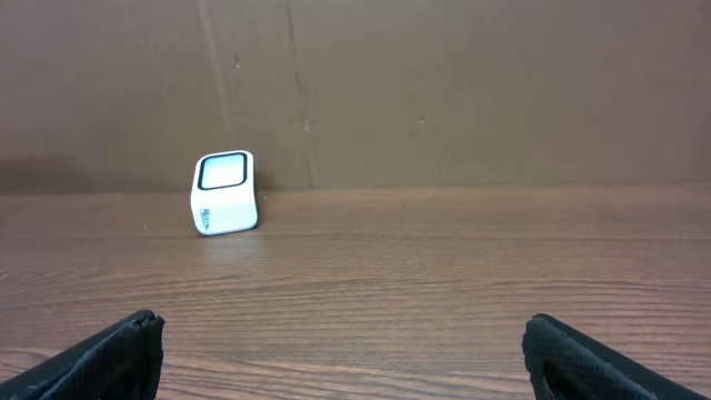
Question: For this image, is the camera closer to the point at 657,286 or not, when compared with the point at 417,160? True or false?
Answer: true

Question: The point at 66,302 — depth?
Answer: 0.414m

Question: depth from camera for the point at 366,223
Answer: 0.527m

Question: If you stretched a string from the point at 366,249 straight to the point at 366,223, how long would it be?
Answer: 0.068m

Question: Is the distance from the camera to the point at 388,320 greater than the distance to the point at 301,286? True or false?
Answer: false

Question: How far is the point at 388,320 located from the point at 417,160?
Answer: 0.326m

